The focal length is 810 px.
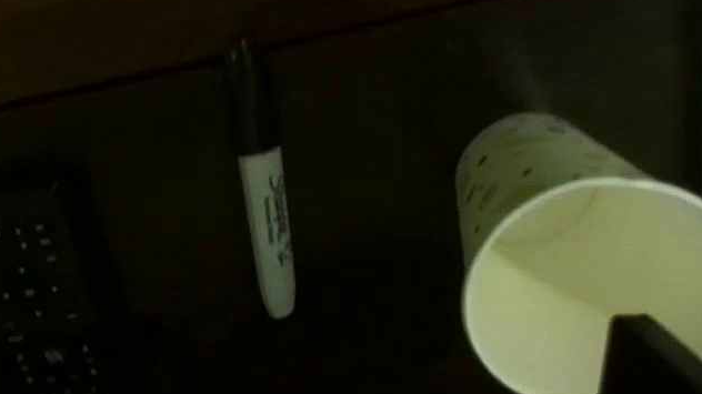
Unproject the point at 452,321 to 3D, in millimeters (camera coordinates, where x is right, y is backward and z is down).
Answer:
(50, -415, 63)

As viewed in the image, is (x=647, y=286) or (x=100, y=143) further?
(x=100, y=143)

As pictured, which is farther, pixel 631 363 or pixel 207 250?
pixel 207 250

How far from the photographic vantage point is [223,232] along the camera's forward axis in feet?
1.288

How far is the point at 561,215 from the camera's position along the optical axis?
36.3 cm

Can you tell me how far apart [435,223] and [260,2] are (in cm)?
13.0

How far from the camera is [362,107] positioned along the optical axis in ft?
1.210

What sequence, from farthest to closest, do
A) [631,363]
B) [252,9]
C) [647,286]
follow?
[252,9] → [647,286] → [631,363]

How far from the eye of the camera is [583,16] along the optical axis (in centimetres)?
35.4

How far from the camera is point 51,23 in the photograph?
1.152 feet

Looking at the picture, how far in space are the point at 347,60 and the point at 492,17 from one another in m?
0.062

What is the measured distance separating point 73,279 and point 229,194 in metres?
0.084

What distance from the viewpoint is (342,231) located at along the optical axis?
394 millimetres

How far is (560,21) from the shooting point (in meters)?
0.354

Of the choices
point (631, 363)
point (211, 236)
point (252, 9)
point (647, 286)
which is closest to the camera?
point (631, 363)

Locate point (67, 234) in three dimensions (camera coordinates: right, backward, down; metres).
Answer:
(-0.129, -0.358, 0.017)

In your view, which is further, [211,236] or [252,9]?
[211,236]

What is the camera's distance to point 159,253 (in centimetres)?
39.6

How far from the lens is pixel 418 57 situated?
14.15 inches

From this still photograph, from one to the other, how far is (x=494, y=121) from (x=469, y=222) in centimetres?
6.1

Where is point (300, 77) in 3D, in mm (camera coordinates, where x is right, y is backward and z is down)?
(-23, -362, -52)

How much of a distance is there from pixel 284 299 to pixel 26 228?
12.8 centimetres

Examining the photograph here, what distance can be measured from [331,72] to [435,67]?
0.146ft
